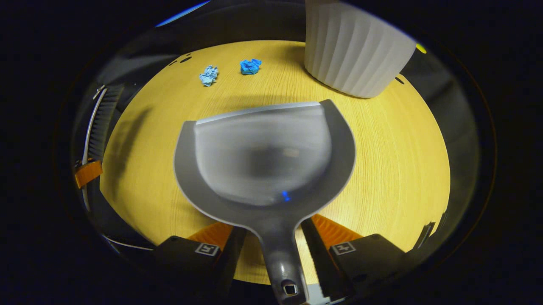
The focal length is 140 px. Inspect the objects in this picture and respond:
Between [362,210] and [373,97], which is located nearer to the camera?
[362,210]

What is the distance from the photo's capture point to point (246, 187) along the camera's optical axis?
13.9 centimetres

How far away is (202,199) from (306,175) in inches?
4.28

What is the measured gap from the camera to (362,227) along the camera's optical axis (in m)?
0.117

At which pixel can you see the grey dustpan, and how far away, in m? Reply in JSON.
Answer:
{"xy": [263, 156], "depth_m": 0.150}

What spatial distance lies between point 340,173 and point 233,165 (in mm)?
114

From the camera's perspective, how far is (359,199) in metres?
0.131

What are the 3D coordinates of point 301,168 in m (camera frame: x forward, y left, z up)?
(0.144, -0.032, -0.015)

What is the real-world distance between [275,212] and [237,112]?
0.465 ft

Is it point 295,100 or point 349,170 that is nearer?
point 349,170

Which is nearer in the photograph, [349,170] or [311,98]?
[349,170]

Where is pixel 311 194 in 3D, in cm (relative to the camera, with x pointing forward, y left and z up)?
(12.6, -3.9, -4.4)

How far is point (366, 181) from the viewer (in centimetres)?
13.8

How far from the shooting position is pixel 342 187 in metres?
0.101

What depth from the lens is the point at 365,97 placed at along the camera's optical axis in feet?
0.569

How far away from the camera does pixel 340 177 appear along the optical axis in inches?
4.47

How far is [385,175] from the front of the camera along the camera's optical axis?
0.450 ft

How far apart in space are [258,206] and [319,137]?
112 mm

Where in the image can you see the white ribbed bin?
(354,59)
